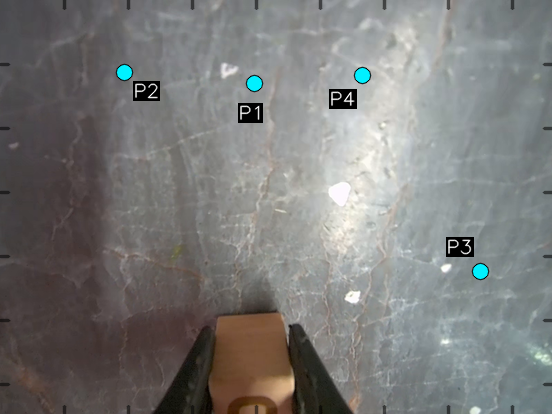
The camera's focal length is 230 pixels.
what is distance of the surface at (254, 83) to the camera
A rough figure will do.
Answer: From the lens, the surface at (254, 83) is about 8 centimeters away.
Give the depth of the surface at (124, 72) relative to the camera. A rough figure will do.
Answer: From the viewpoint of this photo, the surface at (124, 72) is 7 centimeters away.
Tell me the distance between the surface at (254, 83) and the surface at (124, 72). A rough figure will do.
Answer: distance from the surface at (254, 83) to the surface at (124, 72) is roughly 4 centimeters
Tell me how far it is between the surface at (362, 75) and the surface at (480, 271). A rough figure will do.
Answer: The actual distance between the surface at (362, 75) and the surface at (480, 271) is close to 10 centimeters.
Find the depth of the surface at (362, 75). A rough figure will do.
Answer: The camera's distance to the surface at (362, 75) comes out to 8 centimeters.
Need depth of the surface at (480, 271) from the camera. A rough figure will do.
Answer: From the lens, the surface at (480, 271) is about 12 centimeters away.
